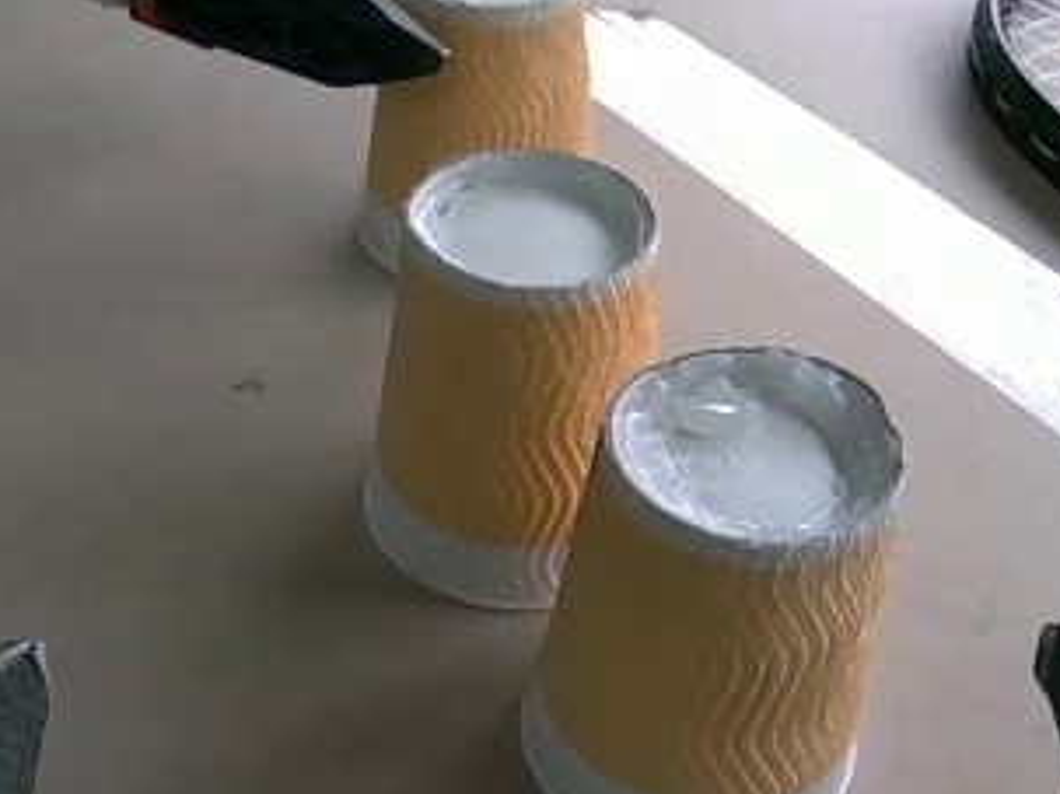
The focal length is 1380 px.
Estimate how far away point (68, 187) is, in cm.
44.1
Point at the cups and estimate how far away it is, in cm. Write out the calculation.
Pixel: (715, 613)
Edges: (563, 579), (876, 641)
Apparent span = sqrt((876 - 563)^2 + (641 - 579)^2) = 319 px
Actual span: about 5.8 cm
Depth = focal length * actual span / apparent span = 1380 * 5.8 / 319 = 25.1 cm
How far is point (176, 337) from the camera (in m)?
0.391
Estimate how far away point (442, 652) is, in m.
0.315
